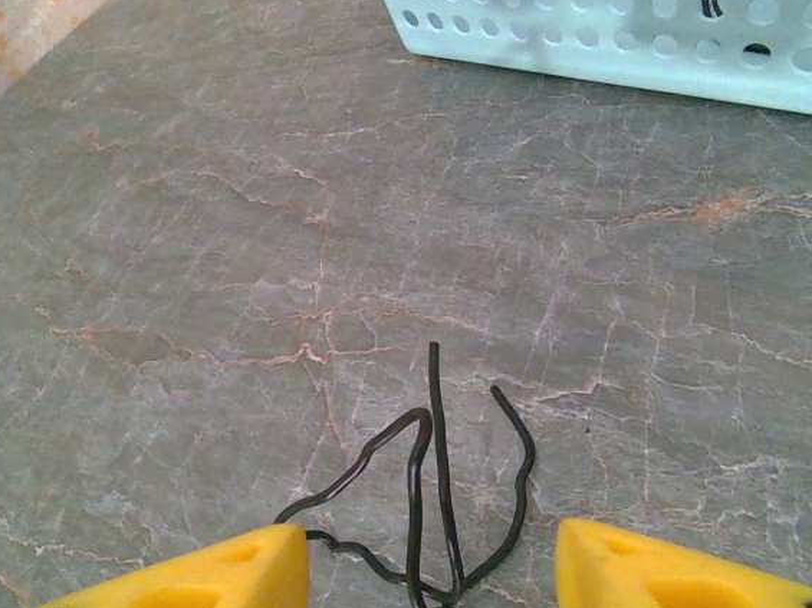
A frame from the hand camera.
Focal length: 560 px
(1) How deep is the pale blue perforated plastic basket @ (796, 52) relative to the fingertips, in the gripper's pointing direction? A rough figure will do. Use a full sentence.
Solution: Ignoring sideways offset, the pale blue perforated plastic basket @ (796, 52) is ahead of the fingertips along the gripper's pointing direction by 5 in.
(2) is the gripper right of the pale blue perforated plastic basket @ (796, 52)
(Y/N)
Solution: N.
